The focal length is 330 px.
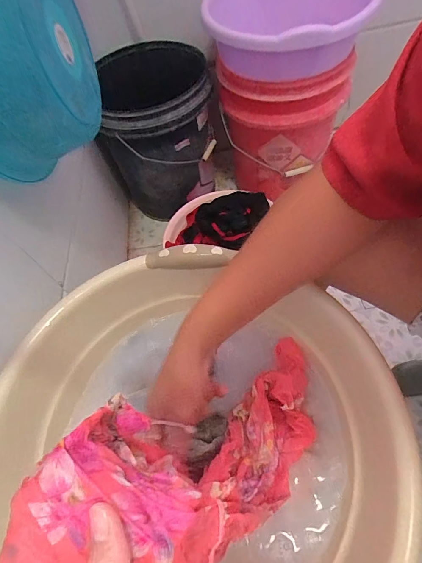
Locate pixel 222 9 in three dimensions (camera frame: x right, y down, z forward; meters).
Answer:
(0.025, -0.608, 0.731)

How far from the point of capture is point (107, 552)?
149mm

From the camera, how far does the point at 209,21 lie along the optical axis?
728 mm

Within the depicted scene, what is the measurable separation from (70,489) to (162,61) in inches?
37.34

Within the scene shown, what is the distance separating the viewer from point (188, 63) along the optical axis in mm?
860

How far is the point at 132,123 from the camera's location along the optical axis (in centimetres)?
73.4

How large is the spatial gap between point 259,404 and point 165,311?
0.19 metres

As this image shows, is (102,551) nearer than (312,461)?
Yes

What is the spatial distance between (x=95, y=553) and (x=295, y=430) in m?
0.29

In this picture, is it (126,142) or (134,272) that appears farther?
(126,142)

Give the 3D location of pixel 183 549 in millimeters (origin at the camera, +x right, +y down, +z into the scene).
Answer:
(-15, 141, 172)

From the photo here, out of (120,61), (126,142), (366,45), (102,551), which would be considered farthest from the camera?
(366,45)

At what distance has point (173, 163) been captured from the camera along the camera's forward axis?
84.3cm

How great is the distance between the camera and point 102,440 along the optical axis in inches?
7.78

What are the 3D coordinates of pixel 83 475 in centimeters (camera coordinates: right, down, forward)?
(-6.6, 10.0, 16.8)

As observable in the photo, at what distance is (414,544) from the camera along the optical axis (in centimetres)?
25.9

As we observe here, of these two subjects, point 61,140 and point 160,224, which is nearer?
point 61,140

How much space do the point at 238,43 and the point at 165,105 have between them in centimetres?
18.8

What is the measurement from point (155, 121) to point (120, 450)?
706 mm

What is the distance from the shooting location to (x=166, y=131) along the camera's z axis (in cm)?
75.1

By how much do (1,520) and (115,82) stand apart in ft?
3.00

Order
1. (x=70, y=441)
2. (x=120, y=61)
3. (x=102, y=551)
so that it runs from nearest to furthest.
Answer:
(x=102, y=551) → (x=70, y=441) → (x=120, y=61)

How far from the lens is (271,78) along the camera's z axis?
666mm
